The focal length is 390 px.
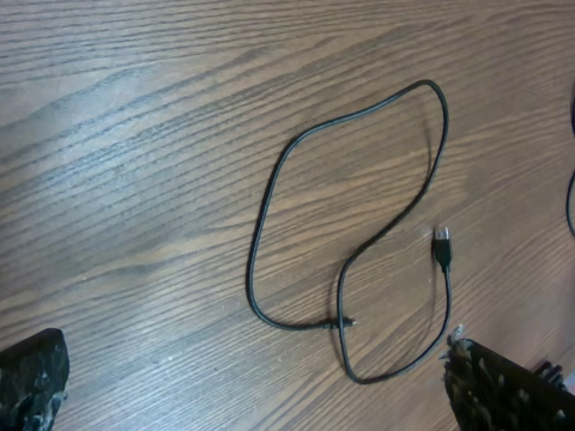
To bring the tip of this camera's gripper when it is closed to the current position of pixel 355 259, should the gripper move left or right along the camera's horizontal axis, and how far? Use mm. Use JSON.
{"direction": "right", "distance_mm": 70}

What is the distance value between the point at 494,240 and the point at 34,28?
50.5 cm

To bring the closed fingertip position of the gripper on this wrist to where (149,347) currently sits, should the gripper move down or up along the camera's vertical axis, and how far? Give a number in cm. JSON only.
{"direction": "down", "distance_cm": 6.2}

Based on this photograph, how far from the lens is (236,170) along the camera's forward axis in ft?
0.979

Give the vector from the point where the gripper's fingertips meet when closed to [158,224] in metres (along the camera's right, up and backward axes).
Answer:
(-0.084, 0.028, -0.175)

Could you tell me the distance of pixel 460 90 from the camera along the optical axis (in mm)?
430

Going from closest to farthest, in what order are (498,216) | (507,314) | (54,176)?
1. (54,176)
2. (498,216)
3. (507,314)

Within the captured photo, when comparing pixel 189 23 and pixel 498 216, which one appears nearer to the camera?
pixel 189 23

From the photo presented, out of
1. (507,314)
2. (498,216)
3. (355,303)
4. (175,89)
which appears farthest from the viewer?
(507,314)

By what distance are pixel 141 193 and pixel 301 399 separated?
0.233m

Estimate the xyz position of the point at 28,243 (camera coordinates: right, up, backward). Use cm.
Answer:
(-15.9, -1.7, -22.8)

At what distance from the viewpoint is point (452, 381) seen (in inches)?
3.80

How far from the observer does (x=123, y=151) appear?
0.253 metres

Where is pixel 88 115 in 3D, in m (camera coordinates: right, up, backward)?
(-0.127, 0.064, -0.239)

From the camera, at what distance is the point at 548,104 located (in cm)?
52.6

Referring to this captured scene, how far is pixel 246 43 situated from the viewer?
11.52 inches

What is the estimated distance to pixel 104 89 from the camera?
24.3cm

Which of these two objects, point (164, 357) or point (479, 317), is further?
point (479, 317)

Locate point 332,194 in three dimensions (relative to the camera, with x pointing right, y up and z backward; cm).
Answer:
(3.9, 1.9, -35.1)

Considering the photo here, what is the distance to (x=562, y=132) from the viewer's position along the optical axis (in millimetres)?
553

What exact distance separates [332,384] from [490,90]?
368mm

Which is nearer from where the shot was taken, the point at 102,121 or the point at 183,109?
the point at 102,121

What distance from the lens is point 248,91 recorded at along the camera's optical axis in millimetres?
297

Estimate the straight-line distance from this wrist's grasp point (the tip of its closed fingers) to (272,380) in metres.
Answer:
0.264

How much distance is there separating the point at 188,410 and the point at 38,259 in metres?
0.160

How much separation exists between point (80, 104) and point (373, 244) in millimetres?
276

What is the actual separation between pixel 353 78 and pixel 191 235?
200 millimetres
